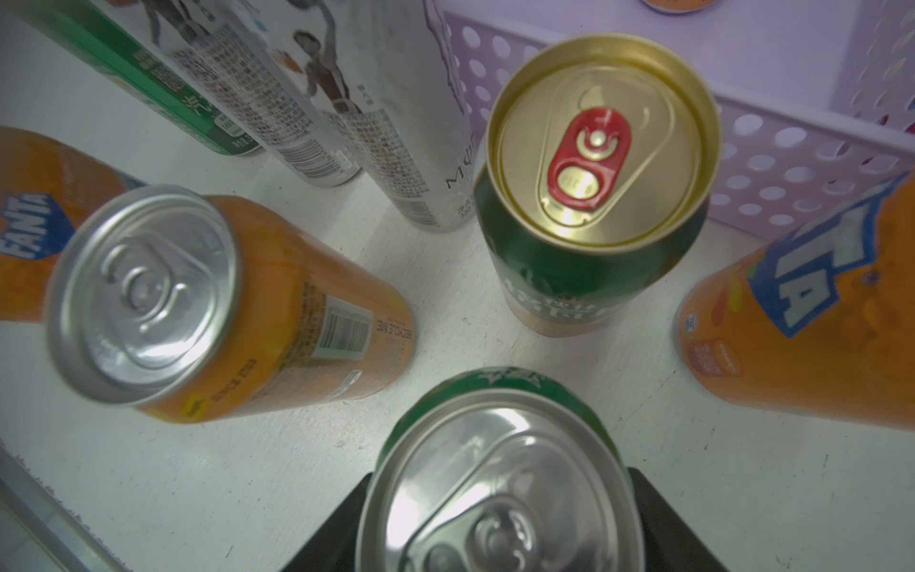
1. Where is the green can near (495, 445) relative to my fingertips, in my own frame, in centimeters? Reply in plain English.
0.2 cm to the right, 3.2 cm up and 1.5 cm back, relative to the hand.
